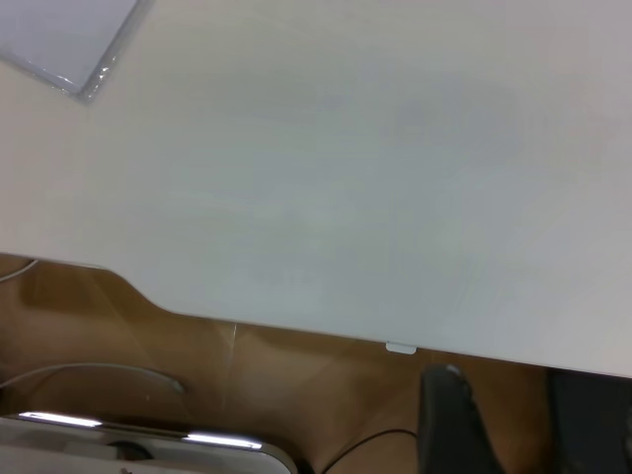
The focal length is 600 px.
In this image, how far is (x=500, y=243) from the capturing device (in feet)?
1.403

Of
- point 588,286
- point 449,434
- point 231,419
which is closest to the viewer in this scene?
point 449,434

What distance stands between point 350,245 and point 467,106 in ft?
0.440

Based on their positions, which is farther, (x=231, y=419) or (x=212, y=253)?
(x=231, y=419)

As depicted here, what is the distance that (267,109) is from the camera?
0.441 meters

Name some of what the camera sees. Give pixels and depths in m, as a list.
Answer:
- brown floor [296,395]: 0.632 m

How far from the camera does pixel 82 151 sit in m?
0.437

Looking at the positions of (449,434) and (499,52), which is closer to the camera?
(449,434)

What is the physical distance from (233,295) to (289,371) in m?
0.235

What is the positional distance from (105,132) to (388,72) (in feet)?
0.694

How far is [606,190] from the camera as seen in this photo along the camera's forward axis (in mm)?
429

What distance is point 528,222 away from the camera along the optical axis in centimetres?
42.8

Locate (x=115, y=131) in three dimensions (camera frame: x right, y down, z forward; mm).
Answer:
(-142, -80, 439)

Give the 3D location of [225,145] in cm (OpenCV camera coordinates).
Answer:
(-6.2, -7.0, 43.7)

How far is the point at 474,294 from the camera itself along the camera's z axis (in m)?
0.423

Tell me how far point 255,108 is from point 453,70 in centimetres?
14.8

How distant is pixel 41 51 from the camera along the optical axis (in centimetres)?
45.0

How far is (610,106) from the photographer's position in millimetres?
439
